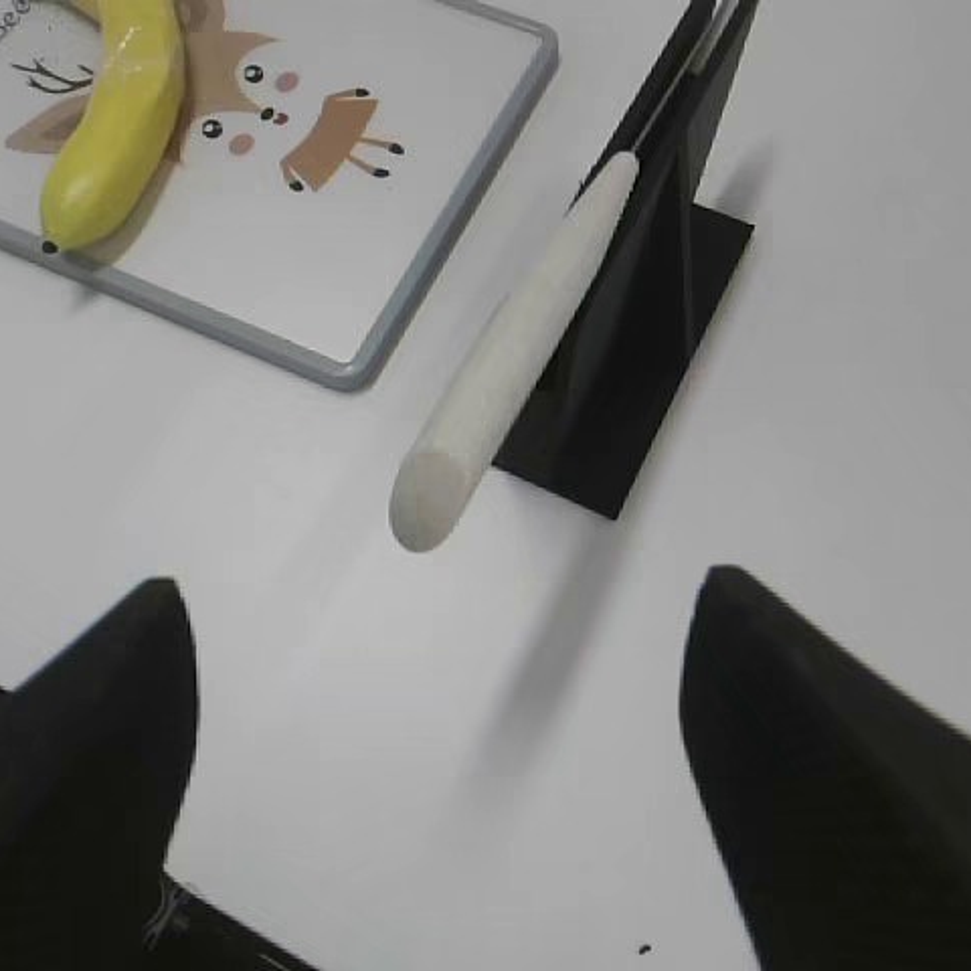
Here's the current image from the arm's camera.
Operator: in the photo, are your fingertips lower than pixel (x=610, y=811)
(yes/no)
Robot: No.
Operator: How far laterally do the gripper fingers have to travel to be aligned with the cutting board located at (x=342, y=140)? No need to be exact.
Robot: 4 centimeters to the left, roughly.
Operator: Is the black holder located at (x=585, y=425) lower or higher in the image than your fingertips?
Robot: In the image, the black holder located at (x=585, y=425) appears higher than the fingertips.
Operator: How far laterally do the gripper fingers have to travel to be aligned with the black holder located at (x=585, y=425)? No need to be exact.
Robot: 6 centimeters to the right, roughly.
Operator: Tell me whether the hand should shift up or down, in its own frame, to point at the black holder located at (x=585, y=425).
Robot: It's down in the gripper's frame.
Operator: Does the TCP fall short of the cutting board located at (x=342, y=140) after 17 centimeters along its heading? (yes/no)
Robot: Yes.
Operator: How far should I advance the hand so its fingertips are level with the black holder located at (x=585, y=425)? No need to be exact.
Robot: Roughly 26 centimeters ahead of the tips.
